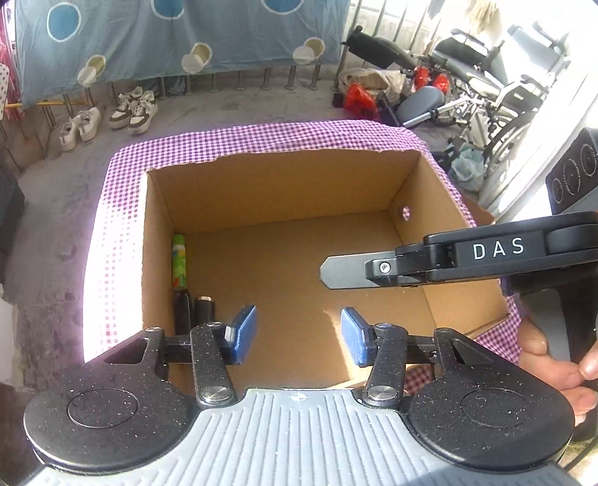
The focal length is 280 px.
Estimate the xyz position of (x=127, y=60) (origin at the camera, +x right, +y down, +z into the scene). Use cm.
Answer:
(-80.5, -86.9, 90.1)

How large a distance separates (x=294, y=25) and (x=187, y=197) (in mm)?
1267

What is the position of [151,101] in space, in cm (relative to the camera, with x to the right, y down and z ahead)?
(-69.7, -68.2, 105.2)

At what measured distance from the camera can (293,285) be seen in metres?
0.29

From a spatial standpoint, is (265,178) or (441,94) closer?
(265,178)

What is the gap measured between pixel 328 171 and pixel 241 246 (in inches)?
4.95

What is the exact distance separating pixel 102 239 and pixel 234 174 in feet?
0.62

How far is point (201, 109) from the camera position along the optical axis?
117.1 centimetres

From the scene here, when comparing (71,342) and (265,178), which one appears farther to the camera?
(71,342)

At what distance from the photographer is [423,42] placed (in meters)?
1.25

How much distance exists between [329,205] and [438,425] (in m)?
0.30

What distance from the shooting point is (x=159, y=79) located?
1.09 metres

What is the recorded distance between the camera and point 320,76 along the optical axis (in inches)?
54.64

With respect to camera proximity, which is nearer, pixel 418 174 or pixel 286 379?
pixel 286 379

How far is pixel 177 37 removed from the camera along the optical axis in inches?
35.99

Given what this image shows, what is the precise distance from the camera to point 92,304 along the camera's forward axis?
240 millimetres

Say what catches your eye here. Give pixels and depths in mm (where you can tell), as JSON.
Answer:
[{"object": "wheelchair", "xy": [486, 97], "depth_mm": 800}, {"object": "black case", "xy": [572, 172]}, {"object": "open cardboard box", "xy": [262, 180], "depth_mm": 276}, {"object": "hanging blue sheet", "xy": [168, 45], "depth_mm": 933}, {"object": "purple checked cloth", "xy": [123, 209], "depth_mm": 312}, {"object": "green spray can", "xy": [178, 262], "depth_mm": 272}]

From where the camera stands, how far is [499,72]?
0.96 meters
